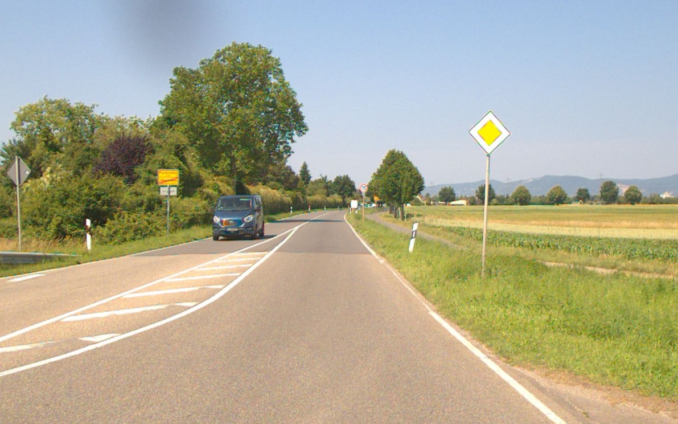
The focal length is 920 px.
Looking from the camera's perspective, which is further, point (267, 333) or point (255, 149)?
point (255, 149)

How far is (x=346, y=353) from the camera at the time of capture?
9.42 m

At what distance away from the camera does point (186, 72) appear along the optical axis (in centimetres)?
7866

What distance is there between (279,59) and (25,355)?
7079cm

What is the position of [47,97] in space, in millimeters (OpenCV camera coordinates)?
(-19620, -7356, 61641)

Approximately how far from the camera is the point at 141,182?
2059 inches

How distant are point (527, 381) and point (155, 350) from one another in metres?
3.87

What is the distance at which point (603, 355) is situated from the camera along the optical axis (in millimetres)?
8921

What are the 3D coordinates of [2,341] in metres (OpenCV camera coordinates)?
(-3.87, 1.42, 10.57)

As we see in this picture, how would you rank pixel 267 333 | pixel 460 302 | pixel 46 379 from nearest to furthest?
pixel 46 379 → pixel 267 333 → pixel 460 302

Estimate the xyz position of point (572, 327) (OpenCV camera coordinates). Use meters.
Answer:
(2.87, 1.35, 11.31)

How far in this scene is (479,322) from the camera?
1166 centimetres

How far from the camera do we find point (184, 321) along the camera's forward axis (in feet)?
39.3

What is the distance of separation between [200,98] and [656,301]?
218 ft

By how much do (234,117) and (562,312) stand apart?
65986 millimetres

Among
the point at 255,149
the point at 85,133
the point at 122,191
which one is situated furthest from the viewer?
the point at 255,149

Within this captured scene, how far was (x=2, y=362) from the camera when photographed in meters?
8.99

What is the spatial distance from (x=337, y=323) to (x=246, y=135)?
65.8 metres

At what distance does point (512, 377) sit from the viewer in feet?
27.1

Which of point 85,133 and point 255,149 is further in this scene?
point 255,149

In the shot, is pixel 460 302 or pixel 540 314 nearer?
pixel 540 314

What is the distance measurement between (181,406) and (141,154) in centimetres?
5028

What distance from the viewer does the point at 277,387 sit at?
762cm
